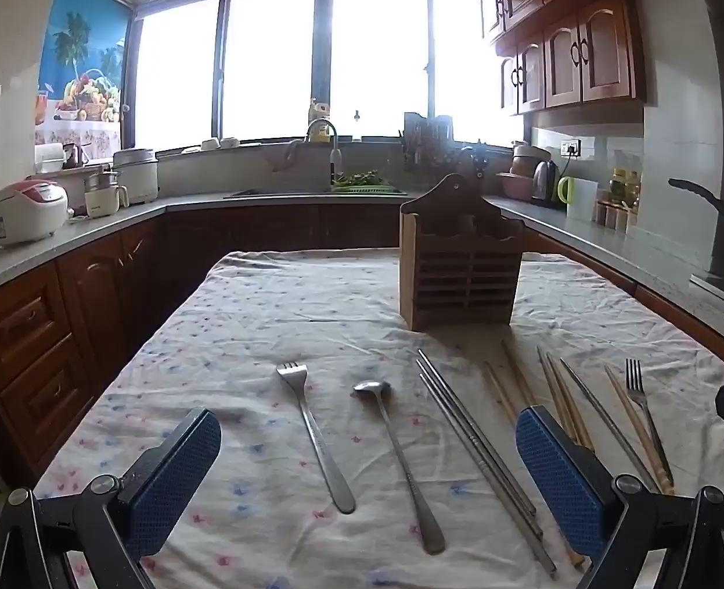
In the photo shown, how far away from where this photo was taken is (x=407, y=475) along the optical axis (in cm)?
22.0

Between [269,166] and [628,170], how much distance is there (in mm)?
1801

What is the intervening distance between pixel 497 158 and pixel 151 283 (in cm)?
186.3

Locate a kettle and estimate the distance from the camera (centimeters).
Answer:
(546, 184), 144.7 centimeters

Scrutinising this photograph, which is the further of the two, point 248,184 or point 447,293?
point 248,184

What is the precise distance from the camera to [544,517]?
17.5 cm

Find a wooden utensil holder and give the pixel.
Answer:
(462, 265)

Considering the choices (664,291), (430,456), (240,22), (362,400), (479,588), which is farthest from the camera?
(240,22)

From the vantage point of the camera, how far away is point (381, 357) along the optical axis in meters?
0.368

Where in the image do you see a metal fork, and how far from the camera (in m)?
(316, 435), 0.258 m

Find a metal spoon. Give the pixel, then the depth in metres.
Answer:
(401, 463), 0.230 metres

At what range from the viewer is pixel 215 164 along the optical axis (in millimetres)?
1873

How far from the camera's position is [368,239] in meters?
1.489

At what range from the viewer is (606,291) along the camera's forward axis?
56.6 cm

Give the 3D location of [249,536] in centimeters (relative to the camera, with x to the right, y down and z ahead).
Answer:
(-6.6, 14.1, 16.8)

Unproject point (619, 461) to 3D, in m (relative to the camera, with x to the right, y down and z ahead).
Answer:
(0.205, 0.131, 0.207)

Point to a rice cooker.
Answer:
(28, 211)

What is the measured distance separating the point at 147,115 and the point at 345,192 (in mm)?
1616

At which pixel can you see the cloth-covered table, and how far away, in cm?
(290, 309), 48.2 cm

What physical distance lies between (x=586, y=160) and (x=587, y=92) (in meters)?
0.539

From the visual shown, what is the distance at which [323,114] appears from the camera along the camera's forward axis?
183.3 cm

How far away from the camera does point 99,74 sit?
140.9cm
